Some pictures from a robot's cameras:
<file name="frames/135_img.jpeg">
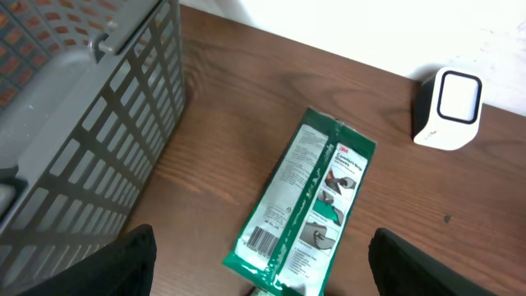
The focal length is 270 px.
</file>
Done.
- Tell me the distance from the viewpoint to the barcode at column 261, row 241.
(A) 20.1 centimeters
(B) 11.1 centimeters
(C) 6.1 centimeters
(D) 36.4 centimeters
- D
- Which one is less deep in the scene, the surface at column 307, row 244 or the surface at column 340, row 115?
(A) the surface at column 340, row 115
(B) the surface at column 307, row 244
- B
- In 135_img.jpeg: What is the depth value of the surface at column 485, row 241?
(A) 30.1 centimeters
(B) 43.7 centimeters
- B
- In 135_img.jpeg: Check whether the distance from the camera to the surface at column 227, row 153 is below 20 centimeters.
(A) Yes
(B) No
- B
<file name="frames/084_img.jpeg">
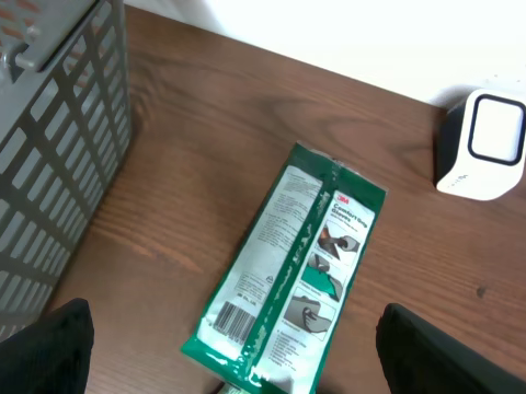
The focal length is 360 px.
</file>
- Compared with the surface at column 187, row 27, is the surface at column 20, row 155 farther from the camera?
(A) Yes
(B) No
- B
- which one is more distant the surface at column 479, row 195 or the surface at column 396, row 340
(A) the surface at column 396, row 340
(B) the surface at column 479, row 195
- B
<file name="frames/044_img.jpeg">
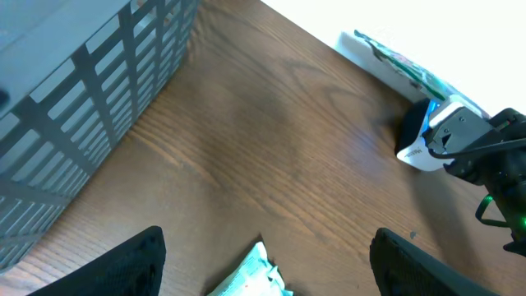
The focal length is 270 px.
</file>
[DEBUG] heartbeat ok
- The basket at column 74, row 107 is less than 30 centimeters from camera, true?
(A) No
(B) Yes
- B
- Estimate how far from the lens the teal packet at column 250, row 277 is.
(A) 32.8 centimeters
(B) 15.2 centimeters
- A
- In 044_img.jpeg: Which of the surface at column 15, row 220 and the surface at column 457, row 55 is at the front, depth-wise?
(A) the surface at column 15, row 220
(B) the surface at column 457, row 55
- A
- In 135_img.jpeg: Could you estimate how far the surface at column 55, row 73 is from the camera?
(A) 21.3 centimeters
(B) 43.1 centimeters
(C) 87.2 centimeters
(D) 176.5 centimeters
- B
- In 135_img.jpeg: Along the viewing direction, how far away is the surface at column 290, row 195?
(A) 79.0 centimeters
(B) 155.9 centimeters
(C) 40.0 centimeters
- C
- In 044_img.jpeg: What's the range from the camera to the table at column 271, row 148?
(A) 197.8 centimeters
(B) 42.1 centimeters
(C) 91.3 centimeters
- B
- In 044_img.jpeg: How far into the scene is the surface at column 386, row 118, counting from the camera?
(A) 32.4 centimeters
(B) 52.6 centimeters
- B
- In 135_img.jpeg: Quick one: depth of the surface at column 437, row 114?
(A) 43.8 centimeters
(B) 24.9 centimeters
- A
